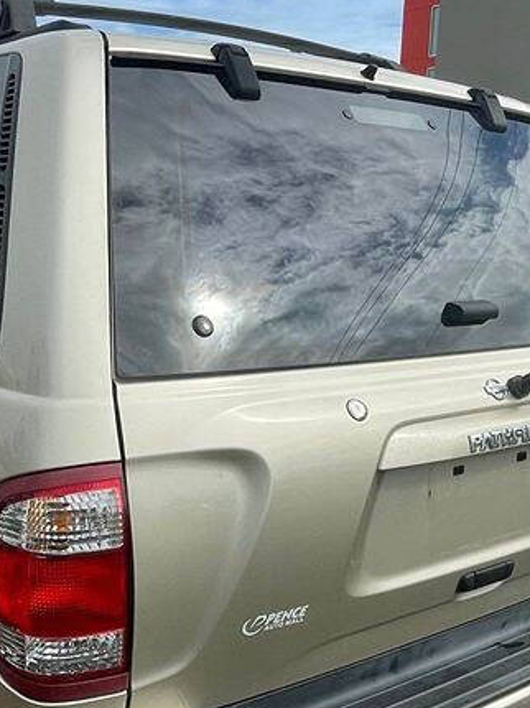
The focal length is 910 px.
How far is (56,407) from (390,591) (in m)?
0.83

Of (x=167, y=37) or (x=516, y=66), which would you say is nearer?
(x=167, y=37)

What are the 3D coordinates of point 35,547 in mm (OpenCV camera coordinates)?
(-367, 308, 1406)

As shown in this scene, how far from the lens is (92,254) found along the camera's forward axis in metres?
1.56

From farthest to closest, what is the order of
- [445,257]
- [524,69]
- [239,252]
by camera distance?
[524,69] > [445,257] > [239,252]

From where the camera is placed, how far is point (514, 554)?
2.14 m

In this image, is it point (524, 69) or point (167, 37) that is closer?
point (167, 37)

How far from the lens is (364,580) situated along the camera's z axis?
5.92ft

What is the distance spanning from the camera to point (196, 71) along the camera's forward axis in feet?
6.18

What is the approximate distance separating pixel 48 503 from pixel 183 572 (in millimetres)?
259

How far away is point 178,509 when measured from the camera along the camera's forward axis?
149cm

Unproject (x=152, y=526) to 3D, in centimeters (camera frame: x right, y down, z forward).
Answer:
(-18, 28, 146)

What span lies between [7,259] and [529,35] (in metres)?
24.8

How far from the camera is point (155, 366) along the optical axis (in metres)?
1.58

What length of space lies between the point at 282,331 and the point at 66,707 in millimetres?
806

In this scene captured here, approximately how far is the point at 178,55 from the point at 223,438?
0.78 m

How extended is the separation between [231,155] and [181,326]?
408 mm

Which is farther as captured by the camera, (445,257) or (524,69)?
(524,69)

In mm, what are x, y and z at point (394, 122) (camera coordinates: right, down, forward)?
(288, -520, 2243)

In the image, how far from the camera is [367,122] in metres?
2.18

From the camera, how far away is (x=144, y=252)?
1650mm

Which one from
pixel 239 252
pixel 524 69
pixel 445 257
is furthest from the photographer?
pixel 524 69

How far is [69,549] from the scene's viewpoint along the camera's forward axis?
1407mm
